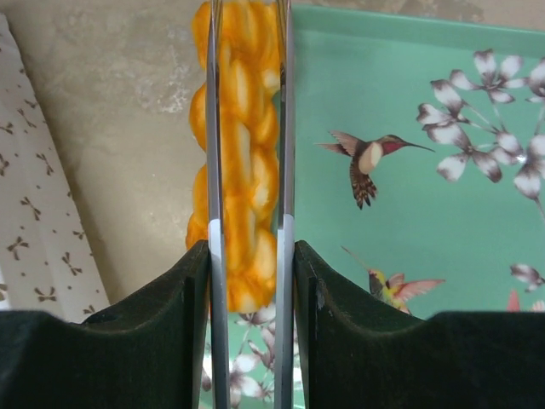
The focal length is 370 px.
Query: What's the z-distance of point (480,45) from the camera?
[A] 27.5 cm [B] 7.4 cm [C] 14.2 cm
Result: A
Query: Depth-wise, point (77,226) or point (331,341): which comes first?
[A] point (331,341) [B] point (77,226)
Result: A
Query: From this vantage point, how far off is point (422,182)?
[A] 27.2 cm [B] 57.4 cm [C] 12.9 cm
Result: A
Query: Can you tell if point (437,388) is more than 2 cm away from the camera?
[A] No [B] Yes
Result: B
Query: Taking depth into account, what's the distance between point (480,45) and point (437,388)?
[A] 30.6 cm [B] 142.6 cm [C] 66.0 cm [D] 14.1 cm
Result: A
